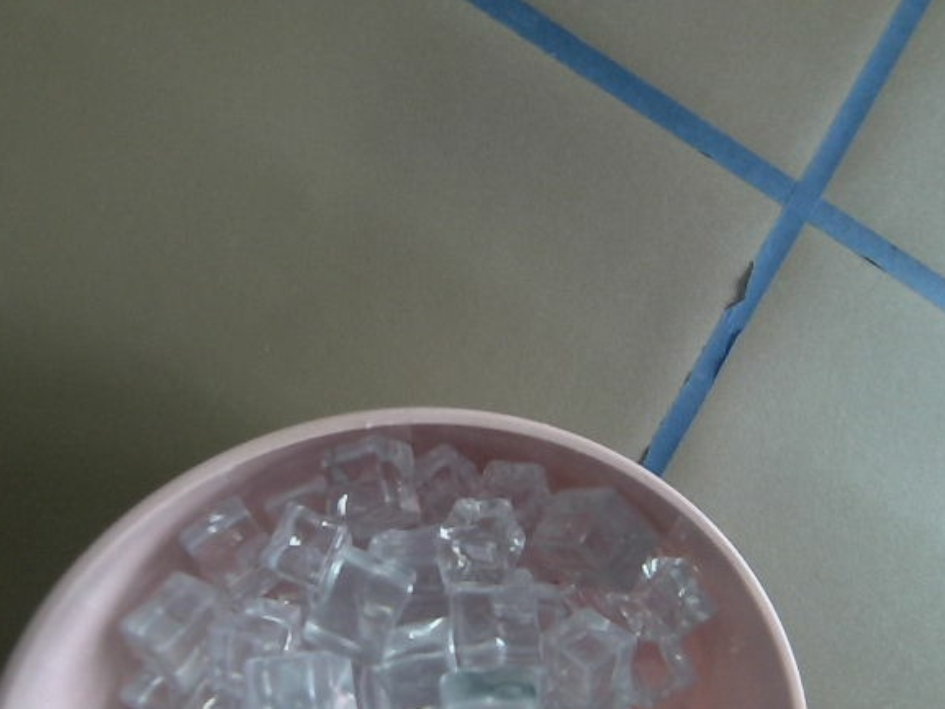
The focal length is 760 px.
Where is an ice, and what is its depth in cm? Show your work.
Position in the image: (366, 591)
Endpoints: (337, 653), (379, 560)
Apparent span = sqrt((379 - 337)**2 + (653 - 560)**2) = 102 px
Physical span ~ 2.9 cm
Depth = focal length * physical span / apparent span = 760 * 2.9 / 102 = 21.6 cm
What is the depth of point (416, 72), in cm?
25.8
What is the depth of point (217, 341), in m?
0.259
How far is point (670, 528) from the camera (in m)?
0.198
